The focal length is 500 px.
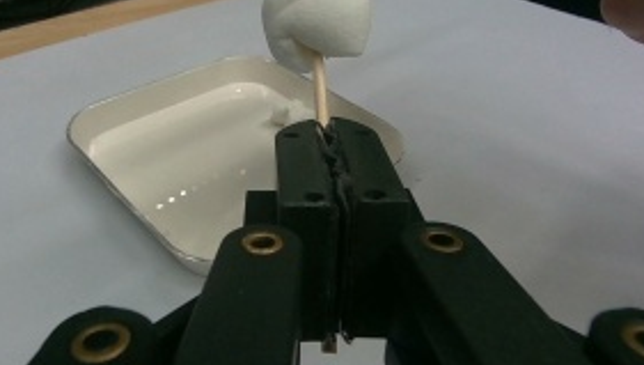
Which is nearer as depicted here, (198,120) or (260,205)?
(260,205)

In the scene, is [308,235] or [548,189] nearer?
[308,235]

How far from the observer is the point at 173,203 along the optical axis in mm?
253

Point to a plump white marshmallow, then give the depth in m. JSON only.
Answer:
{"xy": [317, 10], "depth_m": 0.116}

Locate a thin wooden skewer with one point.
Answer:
(317, 88)

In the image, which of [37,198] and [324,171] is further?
[37,198]

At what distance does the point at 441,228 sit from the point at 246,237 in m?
0.029

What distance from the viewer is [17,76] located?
331 mm

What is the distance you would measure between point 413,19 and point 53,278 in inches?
15.18

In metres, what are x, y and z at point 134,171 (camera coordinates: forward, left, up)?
(0.268, 0.105, 0.006)

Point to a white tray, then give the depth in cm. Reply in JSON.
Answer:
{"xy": [122, 171], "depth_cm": 26.7}

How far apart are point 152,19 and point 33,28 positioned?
11.8 cm

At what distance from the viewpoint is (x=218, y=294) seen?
61 mm

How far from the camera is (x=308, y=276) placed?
3.18 inches

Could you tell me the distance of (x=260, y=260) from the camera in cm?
6.8

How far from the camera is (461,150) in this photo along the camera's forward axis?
319mm

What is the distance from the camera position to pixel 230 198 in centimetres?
26.0

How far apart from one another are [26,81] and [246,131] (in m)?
0.168

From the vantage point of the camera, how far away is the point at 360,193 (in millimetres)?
80

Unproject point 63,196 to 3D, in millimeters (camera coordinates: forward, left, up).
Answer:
(252, 137, -8)
